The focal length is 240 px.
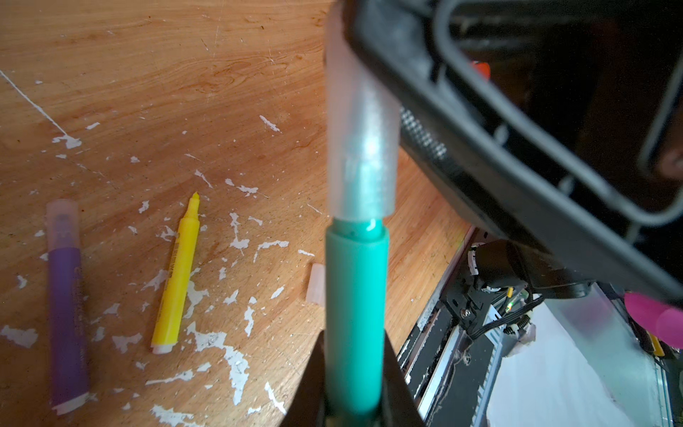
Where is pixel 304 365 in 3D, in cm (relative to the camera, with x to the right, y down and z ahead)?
(-4.0, 13.9, 22.3)

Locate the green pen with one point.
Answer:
(354, 295)

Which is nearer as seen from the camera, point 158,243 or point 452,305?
point 158,243

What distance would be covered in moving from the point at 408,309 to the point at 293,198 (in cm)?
18.9

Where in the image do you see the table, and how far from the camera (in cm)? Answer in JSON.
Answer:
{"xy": [147, 73], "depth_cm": 25.3}

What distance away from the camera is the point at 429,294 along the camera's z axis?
31.8 cm

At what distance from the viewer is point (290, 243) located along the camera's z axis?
0.845ft

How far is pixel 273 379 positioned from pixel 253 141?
8.98 inches

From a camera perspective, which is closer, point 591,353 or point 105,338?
point 105,338

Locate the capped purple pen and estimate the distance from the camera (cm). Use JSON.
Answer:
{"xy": [67, 302], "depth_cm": 16.3}

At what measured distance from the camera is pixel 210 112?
270 millimetres

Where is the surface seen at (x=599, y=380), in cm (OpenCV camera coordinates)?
(44.1, 28.8, 42.0)

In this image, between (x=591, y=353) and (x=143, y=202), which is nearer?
(x=143, y=202)

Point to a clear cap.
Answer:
[360, 148]

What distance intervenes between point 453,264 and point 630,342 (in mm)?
521

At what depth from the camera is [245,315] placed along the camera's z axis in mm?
216

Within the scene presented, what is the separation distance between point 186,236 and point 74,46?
21.1cm

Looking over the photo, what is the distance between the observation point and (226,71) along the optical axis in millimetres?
299

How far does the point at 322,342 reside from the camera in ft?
0.283

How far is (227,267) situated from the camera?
223 millimetres

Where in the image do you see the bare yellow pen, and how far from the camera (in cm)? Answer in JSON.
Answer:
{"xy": [177, 278], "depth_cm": 19.4}

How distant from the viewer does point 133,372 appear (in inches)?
6.82
